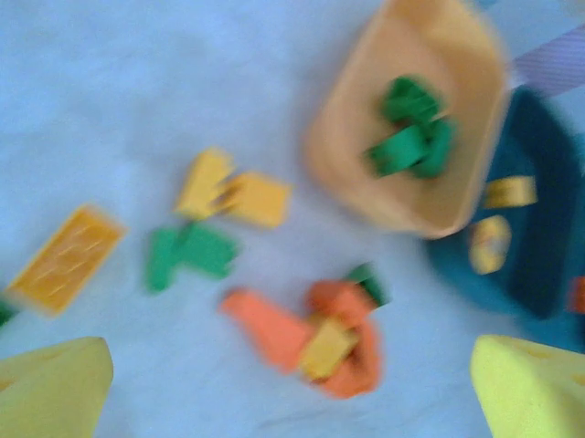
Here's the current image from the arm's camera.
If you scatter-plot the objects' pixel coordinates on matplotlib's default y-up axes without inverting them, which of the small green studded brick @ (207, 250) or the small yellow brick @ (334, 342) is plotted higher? The small yellow brick
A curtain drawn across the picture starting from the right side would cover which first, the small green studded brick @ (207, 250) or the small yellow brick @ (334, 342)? The small yellow brick
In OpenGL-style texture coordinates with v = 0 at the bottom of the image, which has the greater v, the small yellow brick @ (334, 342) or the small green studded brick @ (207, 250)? The small green studded brick
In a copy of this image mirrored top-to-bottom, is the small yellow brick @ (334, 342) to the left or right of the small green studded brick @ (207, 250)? Right
